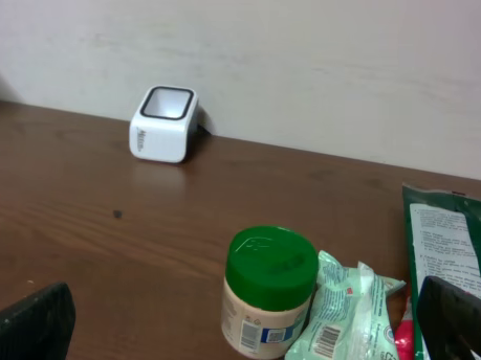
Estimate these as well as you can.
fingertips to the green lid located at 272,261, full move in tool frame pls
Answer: Measured from the fingertips in the gripper frame, the green lid located at 272,261 lies 2.1 cm to the right, 7.3 cm down and 12.1 cm forward.
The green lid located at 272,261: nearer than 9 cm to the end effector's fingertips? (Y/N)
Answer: N
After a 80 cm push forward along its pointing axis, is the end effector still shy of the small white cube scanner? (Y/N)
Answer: N
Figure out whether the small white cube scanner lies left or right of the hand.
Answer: To reach the small white cube scanner, the hand has to go left.
